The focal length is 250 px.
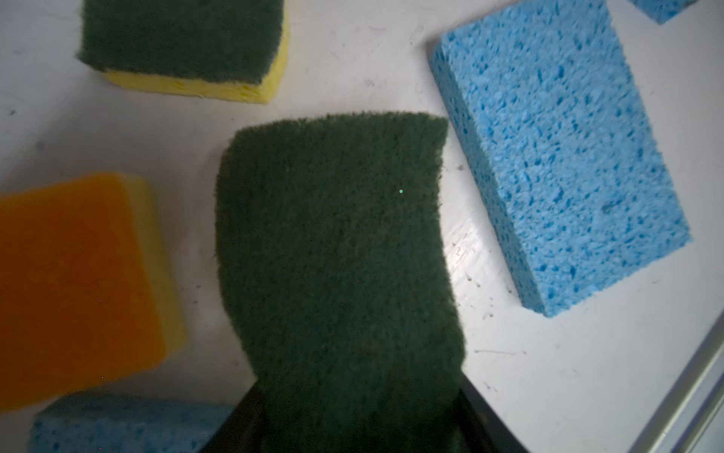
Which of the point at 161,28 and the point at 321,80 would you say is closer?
the point at 161,28

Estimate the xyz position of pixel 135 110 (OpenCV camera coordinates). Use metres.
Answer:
(-0.097, -0.044, 0.109)

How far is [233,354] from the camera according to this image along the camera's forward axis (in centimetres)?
11.1

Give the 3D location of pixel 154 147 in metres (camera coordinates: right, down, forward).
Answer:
(-0.089, -0.030, 0.109)

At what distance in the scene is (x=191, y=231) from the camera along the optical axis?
0.109m

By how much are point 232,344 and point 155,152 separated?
8.4 cm

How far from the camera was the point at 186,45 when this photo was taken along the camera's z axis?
3.58 inches

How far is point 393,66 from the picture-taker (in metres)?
0.118

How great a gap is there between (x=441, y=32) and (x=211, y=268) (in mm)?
145

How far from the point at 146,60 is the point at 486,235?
15.1 centimetres

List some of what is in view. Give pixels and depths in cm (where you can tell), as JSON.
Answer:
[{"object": "orange sponge", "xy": [74, 285], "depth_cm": 9.0}, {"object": "dark sponge", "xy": [332, 255]}, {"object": "blue sponge", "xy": [560, 157], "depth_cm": 10.8}]

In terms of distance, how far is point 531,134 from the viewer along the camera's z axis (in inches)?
4.23

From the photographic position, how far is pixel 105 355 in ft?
0.297

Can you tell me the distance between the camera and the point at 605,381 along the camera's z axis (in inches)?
4.98

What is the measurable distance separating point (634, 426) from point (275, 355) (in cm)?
18.2

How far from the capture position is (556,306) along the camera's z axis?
0.108 m
